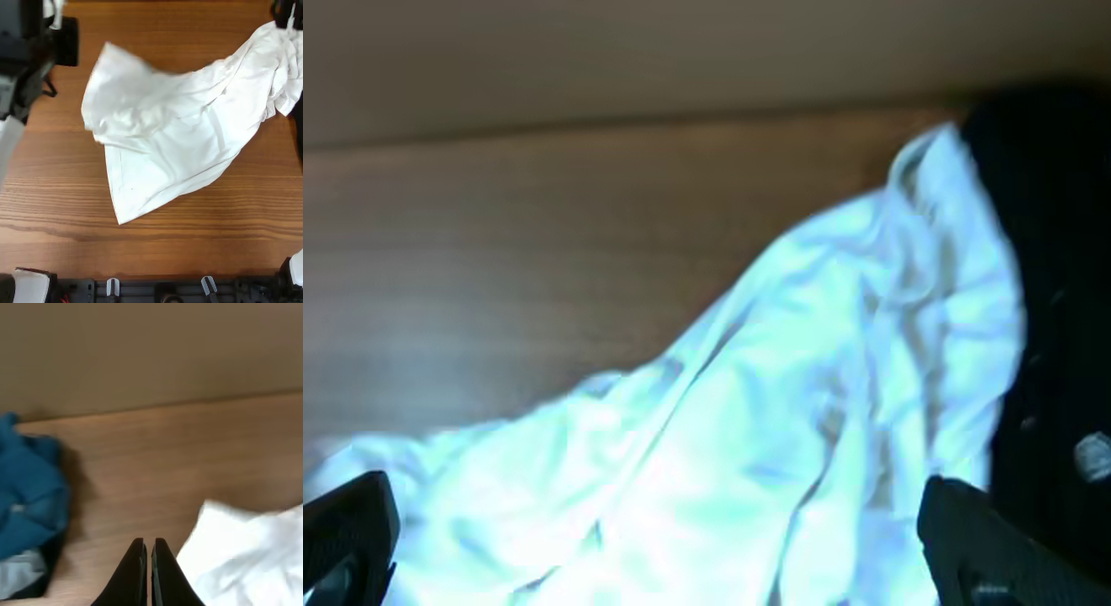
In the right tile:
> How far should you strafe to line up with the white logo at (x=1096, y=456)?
right: 22.0 cm
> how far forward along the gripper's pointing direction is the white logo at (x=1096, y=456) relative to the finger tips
15.0 cm
